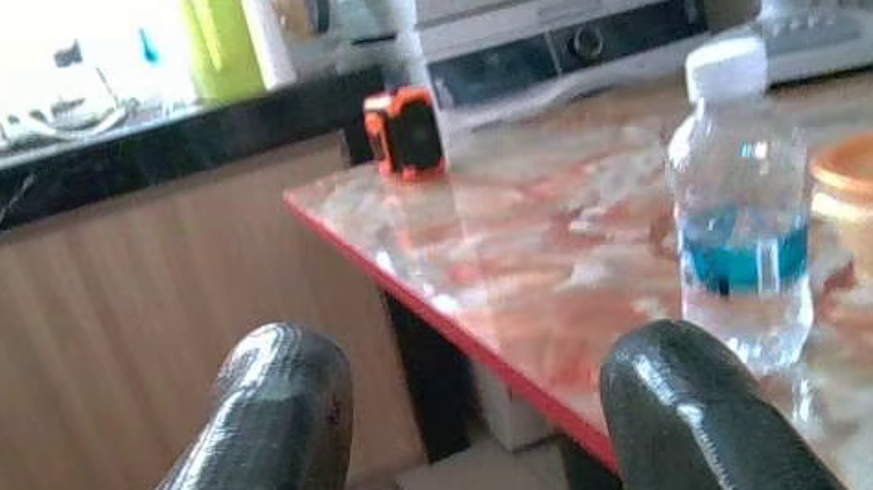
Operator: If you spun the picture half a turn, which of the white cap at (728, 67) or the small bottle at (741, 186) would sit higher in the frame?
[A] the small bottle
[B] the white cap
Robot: A
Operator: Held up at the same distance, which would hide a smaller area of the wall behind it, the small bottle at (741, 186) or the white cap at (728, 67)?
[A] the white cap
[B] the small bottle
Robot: A
